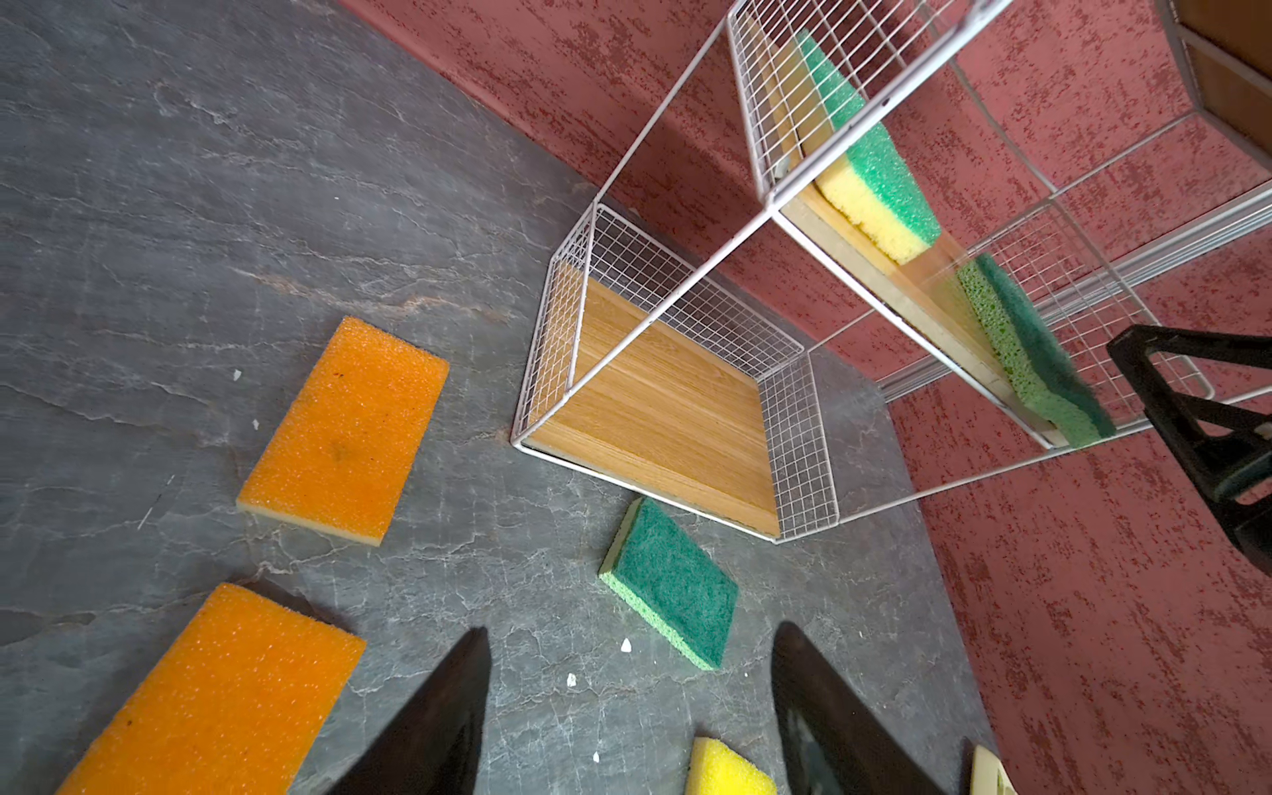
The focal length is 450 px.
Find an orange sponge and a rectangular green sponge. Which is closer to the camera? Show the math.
Orange sponge: at (333, 468), depth ≈ 24.1 cm
Rectangular green sponge: at (656, 570), depth ≈ 34.2 cm
Depths: 24.1 < 34.2
Closer: orange sponge
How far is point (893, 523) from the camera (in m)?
0.663
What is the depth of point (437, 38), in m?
0.465
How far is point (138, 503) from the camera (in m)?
0.205
